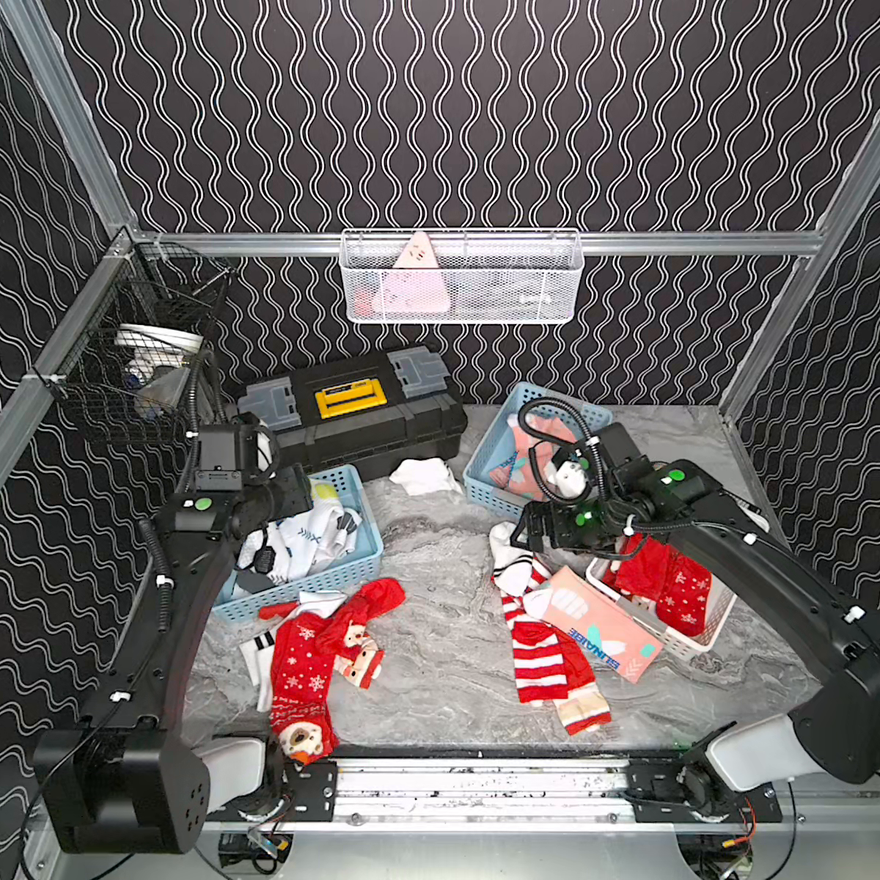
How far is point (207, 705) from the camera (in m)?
0.838
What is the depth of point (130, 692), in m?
0.419
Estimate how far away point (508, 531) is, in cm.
101.1
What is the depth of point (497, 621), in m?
0.917
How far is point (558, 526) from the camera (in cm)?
70.3
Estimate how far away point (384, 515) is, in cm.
105.3
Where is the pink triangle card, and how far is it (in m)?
(415, 284), 0.882 m
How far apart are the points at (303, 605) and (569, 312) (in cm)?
66.7
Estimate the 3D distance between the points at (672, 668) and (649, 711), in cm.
8.3
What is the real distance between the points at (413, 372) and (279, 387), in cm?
25.0
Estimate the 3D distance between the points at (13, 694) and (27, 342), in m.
0.459
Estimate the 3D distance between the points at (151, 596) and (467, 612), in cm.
56.0
